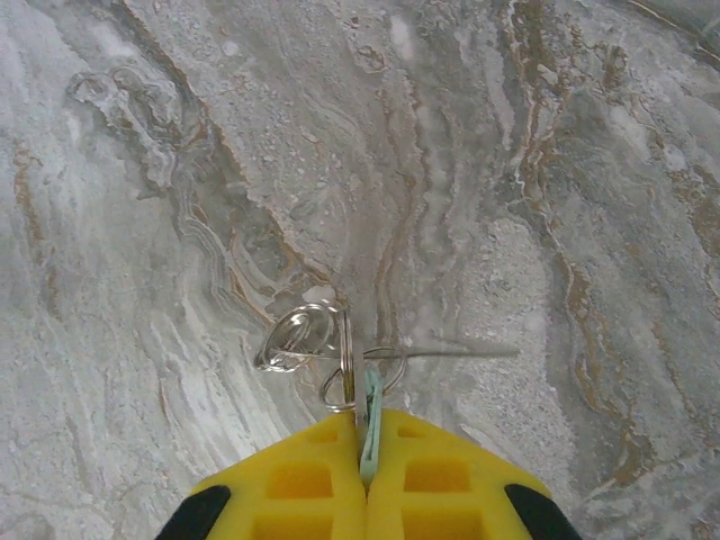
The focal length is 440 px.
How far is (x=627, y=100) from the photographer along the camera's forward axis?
275 millimetres

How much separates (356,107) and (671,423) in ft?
0.870

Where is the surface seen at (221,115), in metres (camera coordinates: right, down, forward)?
(-0.091, -0.101, 0.284)

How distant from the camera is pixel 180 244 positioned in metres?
0.273

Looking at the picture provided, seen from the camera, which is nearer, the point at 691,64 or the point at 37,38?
the point at 691,64

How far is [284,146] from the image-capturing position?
28.0 cm

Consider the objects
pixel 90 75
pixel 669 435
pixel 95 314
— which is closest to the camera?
pixel 669 435

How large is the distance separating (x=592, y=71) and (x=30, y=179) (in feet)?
1.212

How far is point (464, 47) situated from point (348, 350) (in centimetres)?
20.8

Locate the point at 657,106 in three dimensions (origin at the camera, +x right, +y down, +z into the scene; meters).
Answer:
(0.187, -0.104, 0.274)

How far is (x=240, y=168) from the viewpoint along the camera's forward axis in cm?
27.9

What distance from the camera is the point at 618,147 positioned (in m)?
0.271

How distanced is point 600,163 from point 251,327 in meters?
0.237

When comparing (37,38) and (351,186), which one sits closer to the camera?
(351,186)

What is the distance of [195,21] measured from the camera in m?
0.294

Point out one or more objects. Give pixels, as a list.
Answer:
- small key (371,396)
- keyring (303,338)

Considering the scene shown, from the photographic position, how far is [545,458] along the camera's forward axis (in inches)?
9.75

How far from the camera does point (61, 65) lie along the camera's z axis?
294 mm
